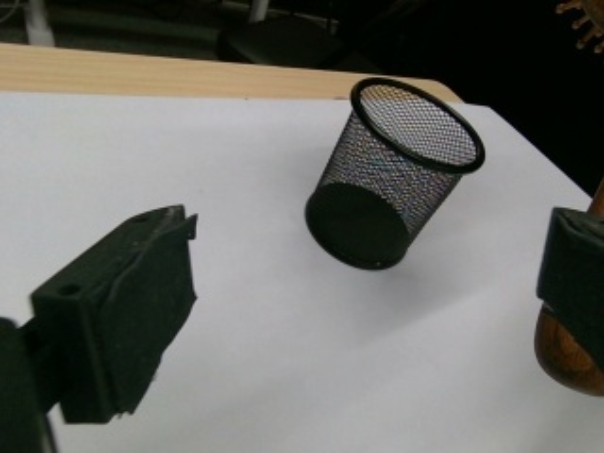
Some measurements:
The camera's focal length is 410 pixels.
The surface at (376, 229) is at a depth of 25.8 centimeters.
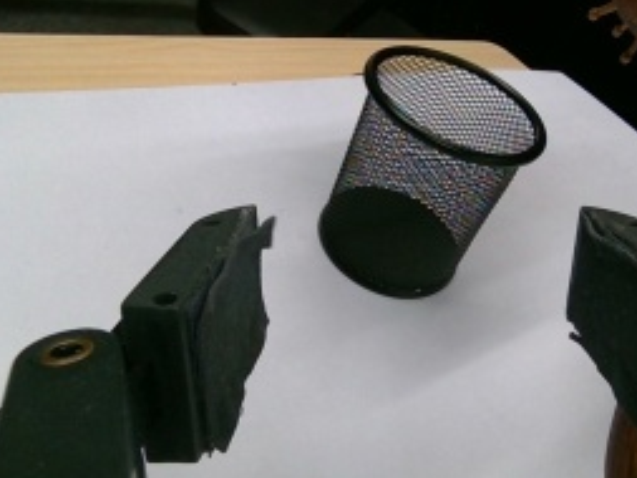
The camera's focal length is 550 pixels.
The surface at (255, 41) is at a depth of 48.4 centimeters.
